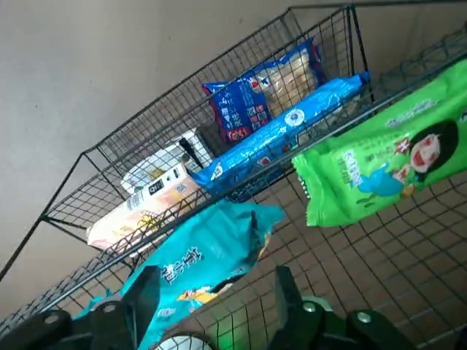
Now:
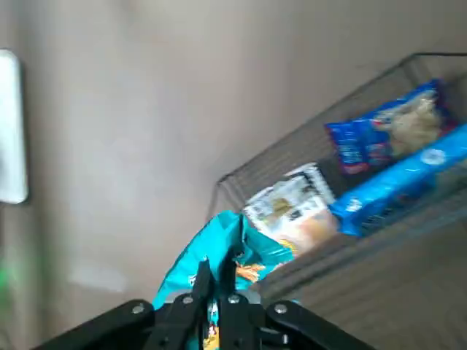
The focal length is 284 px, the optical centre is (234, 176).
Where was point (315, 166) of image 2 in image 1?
[196, 132]
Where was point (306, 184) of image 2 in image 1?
[183, 151]
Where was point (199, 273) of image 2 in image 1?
on the gripper
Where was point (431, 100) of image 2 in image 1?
[306, 60]
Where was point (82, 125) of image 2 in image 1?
out of view
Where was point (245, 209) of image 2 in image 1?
[121, 183]
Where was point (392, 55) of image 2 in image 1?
[270, 9]
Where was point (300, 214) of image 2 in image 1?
[161, 186]
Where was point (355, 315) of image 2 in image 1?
[246, 280]
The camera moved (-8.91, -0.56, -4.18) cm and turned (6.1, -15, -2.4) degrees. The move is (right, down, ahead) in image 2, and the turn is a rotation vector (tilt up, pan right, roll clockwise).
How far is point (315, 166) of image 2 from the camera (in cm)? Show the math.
Same point in image 1: (196, 132)
Lens distortion: small
Corrected for the turn = (196, 132) rotated by (-6.1, 15, 2.4) degrees = (272, 163)
Disparity in x = 272 − 315 = -43 px
Pixels from centre = 272 − 234 = 38 px
Depth = (focal length × move right − pixels from centre × move ahead) ÷ disparity = (284 × (-8.91) − 38 × (-4.18)) ÷ (-43) = (-2530.44 − (-158.84)) ÷ (-43) = -2371.6 ÷ (-43) = 55.2 cm
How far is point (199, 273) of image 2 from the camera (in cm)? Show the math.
Same point in image 1: it moves with the camera, so can't triangulate
Depth ≈ 13.3 cm
